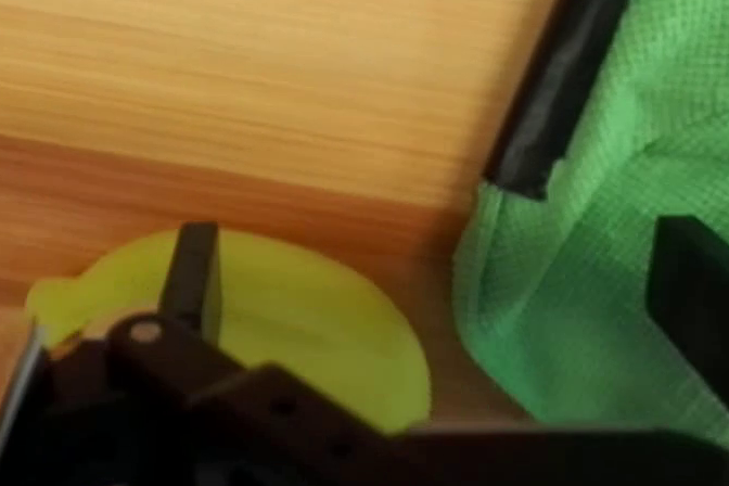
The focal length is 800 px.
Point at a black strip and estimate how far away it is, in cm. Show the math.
Pixel: (560, 85)
Endpoints: (526, 70), (588, 97)
Size in pixels = sqrt((588 - 526)^2 + (97 - 70)^2) = 68 px
Physical size ≈ 1.5 cm
Distance from the camera = focal length * physical size / size in pixels = 800 * 1.5 / 68 = 17.6 cm
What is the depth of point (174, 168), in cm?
19.8
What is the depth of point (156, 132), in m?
0.197
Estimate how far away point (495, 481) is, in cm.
8.5
